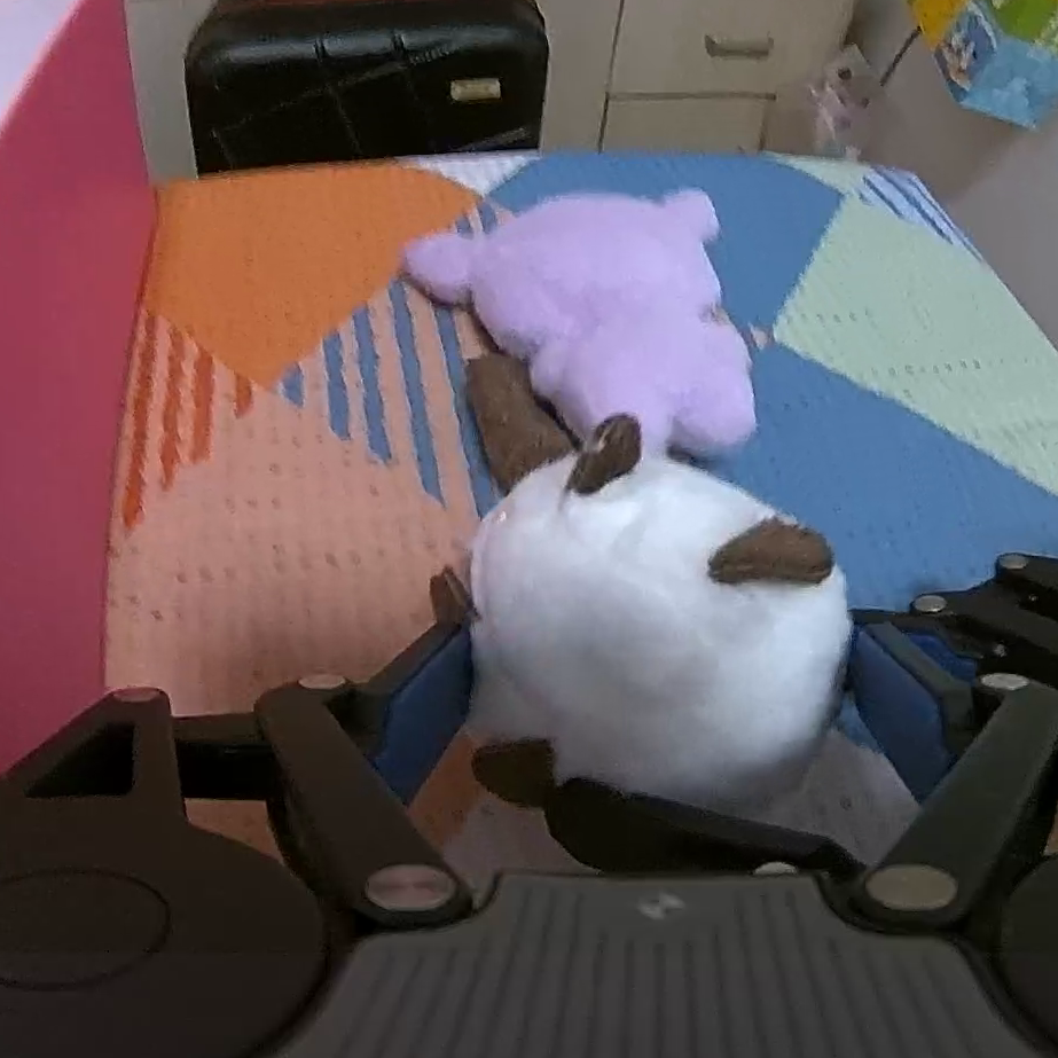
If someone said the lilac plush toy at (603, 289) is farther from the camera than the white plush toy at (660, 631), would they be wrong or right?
Right.
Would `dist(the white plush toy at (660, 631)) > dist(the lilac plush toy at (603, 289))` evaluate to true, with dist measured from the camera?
No.
